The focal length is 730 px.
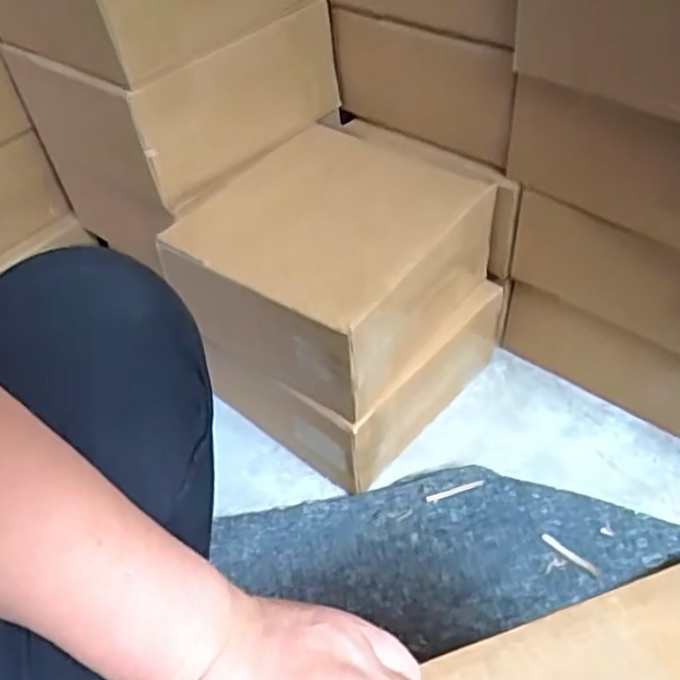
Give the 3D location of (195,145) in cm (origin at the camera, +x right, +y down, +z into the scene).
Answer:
(-13.7, -18.4, 69.0)

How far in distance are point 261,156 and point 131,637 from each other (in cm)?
54.3

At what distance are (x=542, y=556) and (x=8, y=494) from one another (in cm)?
55.0

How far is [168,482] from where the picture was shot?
1.328 feet

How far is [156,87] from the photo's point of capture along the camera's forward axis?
63.0cm

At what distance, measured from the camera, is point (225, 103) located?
688 mm

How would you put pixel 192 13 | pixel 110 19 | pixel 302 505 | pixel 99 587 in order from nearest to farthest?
pixel 99 587
pixel 110 19
pixel 192 13
pixel 302 505

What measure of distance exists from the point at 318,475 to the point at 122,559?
19.53 inches

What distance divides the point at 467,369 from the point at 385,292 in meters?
0.254

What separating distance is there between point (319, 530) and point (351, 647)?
15.73 inches

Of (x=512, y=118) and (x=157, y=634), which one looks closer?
(x=157, y=634)

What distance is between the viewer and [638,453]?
79.8cm

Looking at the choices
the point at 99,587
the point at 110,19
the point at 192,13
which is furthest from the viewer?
the point at 192,13

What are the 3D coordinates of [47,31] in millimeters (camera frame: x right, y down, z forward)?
(-260, -274, 647)

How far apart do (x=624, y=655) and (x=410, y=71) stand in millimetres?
555

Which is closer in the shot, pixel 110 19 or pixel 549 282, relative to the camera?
pixel 110 19

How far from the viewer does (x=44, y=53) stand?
67.2 cm

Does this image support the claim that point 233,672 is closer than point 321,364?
Yes

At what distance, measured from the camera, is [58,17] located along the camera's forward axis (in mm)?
618

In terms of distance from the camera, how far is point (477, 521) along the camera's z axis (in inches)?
28.09

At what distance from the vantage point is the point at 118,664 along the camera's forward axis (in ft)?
0.984

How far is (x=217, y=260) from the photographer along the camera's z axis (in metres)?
0.648

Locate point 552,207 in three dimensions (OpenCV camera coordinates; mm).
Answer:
(213, -133, 729)
